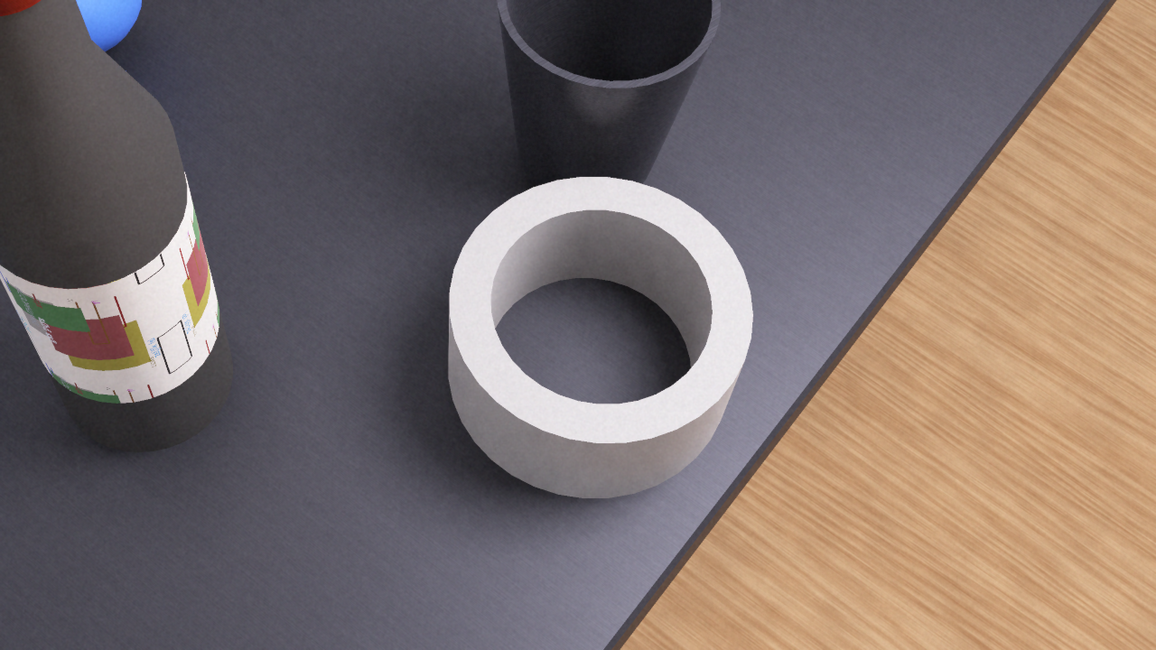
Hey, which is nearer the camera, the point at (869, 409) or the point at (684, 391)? The point at (684, 391) is closer.
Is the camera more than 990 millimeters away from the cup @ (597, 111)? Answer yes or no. No.
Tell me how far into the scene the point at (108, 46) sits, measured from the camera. 584 millimeters.
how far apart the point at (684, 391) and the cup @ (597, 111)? Roughly 102 millimeters in a straight line.
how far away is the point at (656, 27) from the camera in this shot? Around 568 millimeters.
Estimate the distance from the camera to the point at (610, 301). Its depth is about 569 millimeters.
